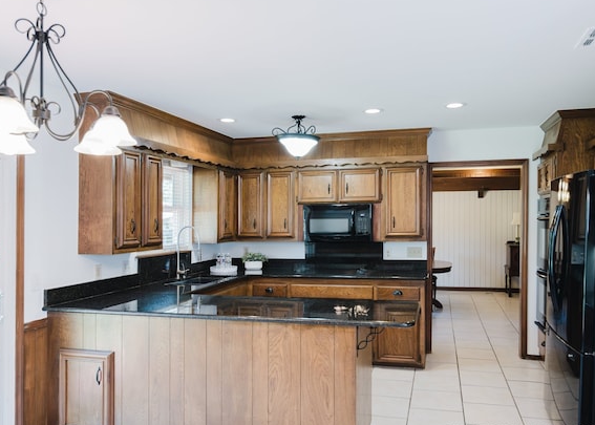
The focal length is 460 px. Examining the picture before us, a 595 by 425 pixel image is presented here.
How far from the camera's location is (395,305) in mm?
2876

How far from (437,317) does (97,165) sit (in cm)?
524

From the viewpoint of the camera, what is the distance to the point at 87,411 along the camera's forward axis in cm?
300

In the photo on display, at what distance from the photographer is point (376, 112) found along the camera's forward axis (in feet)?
12.9

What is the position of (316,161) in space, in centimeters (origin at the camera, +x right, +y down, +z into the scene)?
(20, -55, 490)

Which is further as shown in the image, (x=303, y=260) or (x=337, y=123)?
(x=303, y=260)

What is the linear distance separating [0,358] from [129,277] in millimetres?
1147

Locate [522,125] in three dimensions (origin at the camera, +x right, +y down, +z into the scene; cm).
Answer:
(225, -87, 454)

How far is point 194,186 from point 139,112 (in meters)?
1.38

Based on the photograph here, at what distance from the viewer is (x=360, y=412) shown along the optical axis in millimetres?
2709

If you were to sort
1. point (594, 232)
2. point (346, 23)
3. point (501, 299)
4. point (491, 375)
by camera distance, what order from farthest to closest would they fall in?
1. point (501, 299)
2. point (491, 375)
3. point (594, 232)
4. point (346, 23)

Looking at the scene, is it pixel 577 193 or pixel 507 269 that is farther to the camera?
pixel 507 269

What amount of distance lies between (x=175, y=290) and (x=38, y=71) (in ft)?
6.13

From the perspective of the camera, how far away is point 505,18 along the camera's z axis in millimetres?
2059

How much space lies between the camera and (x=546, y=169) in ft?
13.8

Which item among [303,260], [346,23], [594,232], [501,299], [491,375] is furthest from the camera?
[501,299]

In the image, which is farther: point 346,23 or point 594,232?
point 594,232

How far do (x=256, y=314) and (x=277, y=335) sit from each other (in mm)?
180

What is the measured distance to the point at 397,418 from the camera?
3399mm

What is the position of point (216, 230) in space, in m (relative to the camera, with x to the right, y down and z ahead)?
(-0.84, 0.19, 4.83)

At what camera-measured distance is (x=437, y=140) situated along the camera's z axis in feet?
15.9

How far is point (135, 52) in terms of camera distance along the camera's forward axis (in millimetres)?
2550

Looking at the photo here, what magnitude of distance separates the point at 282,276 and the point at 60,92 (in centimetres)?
259
